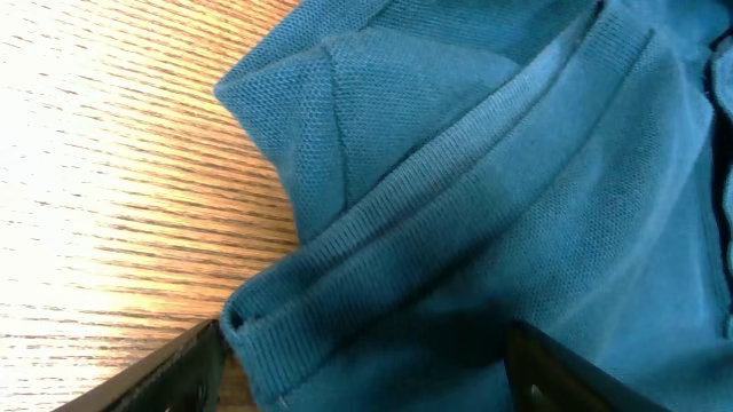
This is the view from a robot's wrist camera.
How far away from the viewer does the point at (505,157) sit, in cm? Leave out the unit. 10.3
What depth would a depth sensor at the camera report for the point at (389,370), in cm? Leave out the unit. 9.4
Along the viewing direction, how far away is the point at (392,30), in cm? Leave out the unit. 10.4
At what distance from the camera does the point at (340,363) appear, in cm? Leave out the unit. 9.0
